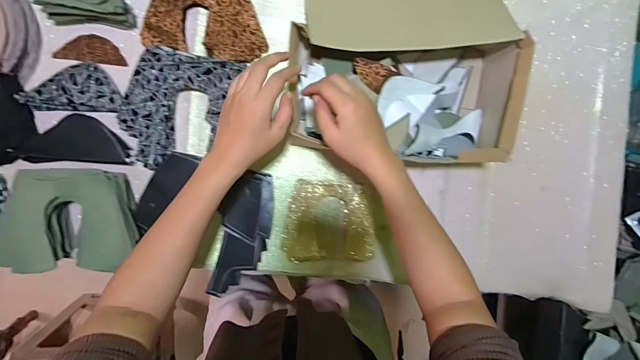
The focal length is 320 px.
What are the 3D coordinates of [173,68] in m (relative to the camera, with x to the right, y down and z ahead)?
(-0.224, -0.170, 0.494)

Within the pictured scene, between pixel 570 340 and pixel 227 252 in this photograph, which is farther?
pixel 570 340

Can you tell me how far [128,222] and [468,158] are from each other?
0.499 metres

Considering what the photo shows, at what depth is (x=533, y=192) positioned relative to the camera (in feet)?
1.933

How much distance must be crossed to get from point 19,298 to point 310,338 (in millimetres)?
1425

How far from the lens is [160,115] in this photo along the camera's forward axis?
1.651 ft

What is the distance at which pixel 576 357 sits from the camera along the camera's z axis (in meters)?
0.692

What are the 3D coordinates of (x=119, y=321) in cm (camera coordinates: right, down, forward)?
(-18.5, 13.0, 29.8)

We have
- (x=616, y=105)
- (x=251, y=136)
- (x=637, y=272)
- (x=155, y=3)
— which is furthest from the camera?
(x=637, y=272)

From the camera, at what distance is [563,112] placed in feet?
1.916

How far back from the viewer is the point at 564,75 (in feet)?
1.918

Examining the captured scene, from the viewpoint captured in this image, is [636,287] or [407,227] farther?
[636,287]

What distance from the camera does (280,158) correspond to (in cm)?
54.3

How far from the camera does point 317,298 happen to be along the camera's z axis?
2.083ft

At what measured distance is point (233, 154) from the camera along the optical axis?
0.357 m

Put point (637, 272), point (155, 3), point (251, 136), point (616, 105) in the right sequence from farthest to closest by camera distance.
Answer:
point (637, 272)
point (616, 105)
point (155, 3)
point (251, 136)

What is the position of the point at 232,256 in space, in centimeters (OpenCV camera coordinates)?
(-13.8, 12.1, 51.1)

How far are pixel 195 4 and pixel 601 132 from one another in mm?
720

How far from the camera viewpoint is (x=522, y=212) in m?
0.588

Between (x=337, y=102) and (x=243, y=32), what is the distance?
0.850 ft

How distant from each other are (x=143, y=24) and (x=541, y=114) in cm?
70.2

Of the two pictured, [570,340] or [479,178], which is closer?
[479,178]

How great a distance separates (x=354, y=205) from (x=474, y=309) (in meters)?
0.255
